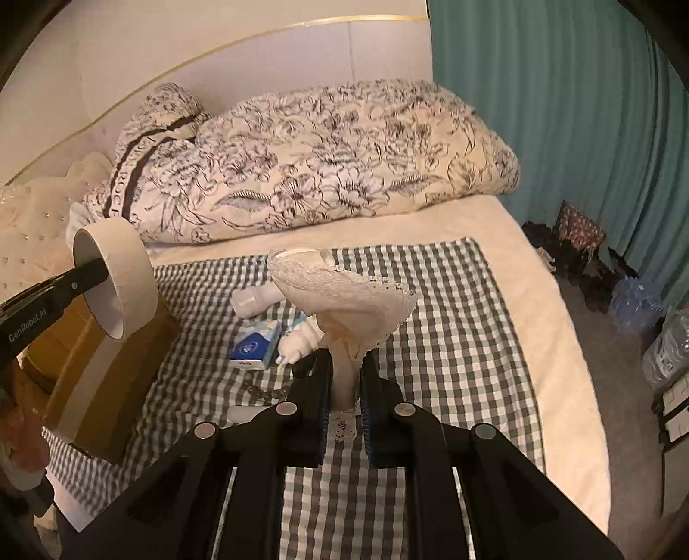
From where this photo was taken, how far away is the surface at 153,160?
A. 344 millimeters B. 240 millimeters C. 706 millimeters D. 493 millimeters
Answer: D
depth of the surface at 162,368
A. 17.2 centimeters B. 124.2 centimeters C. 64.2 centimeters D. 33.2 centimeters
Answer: D
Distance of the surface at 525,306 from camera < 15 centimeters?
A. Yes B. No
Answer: B
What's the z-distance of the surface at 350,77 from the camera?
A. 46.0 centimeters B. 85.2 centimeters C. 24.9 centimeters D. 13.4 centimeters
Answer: B
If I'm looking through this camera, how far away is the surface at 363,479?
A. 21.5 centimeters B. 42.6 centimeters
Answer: A
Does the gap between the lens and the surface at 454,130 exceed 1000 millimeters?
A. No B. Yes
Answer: A
